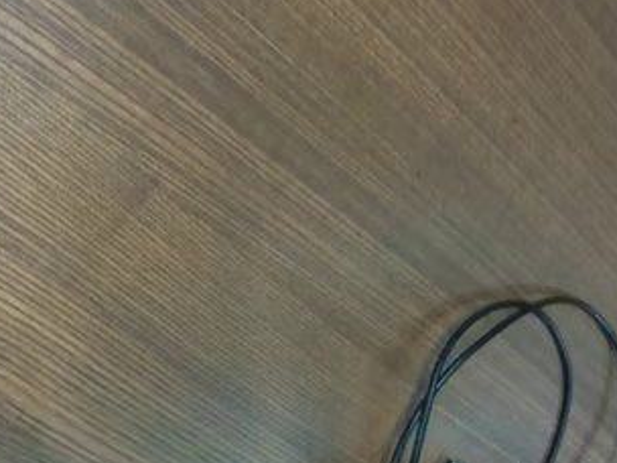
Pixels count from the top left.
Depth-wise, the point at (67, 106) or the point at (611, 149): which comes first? point at (67, 106)
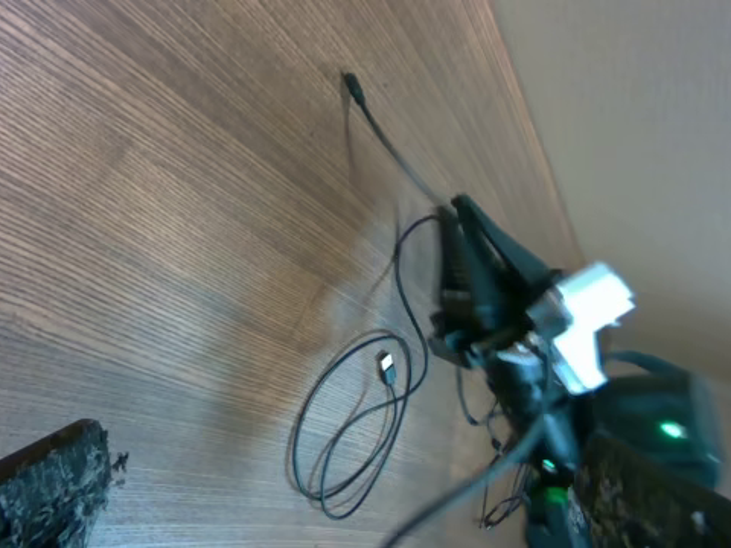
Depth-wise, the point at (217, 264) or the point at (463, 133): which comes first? point at (217, 264)
